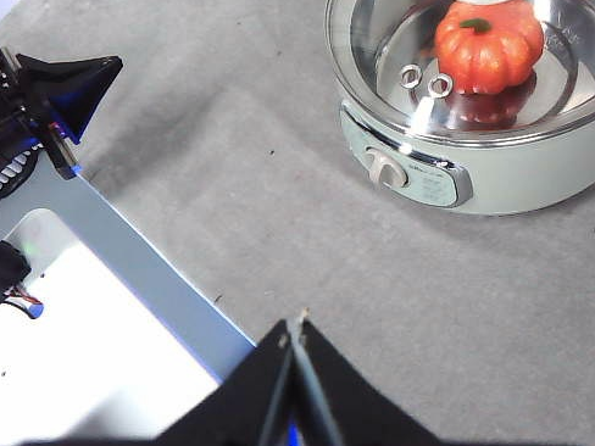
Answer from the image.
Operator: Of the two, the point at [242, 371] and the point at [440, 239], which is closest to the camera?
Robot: point at [242, 371]
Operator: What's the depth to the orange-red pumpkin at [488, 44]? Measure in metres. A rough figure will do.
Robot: 0.41
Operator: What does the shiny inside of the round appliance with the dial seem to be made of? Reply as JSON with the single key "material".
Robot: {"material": "metal"}
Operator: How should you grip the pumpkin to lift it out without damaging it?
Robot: Gently, around its sides, then straight up.
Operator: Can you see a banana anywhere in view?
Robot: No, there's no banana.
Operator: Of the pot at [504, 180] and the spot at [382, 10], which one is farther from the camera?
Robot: spot at [382, 10]
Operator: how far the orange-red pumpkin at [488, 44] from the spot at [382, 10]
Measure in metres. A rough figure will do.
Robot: 0.11
